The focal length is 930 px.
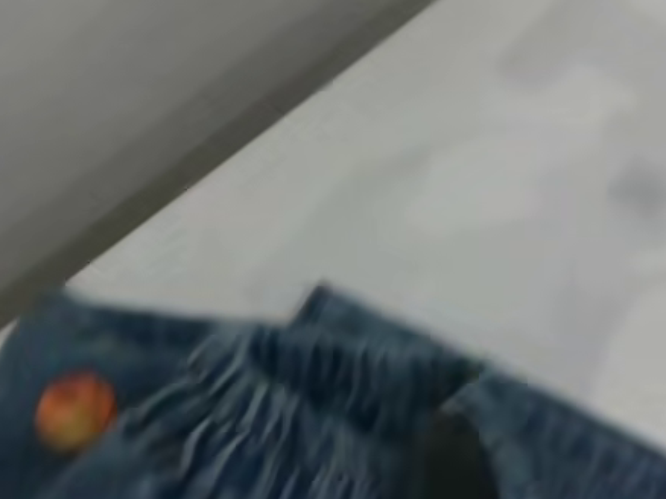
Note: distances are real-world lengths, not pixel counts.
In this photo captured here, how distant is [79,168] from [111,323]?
0.407 feet

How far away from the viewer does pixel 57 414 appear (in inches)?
13.62

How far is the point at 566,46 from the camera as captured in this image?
46.2 centimetres

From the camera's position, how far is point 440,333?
1.235 ft

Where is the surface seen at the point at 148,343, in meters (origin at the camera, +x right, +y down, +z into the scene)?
(-0.073, 0.037, 0.365)

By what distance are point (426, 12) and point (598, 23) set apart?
0.08 meters

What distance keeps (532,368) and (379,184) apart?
4.11 inches

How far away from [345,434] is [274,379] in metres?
0.04

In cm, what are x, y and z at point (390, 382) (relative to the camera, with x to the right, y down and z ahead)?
(2.2, 5.2, 36.2)

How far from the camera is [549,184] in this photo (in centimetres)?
41.8

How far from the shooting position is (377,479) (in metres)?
0.34

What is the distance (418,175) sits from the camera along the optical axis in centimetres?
41.7

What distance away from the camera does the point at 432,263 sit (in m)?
0.39

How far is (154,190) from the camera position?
52.6cm

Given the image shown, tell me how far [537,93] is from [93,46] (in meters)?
0.20

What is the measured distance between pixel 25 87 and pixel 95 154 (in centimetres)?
7.1

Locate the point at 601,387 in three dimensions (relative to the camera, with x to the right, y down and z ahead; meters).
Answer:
(0.105, 0.054, 0.369)

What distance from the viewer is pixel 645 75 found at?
17.93 inches
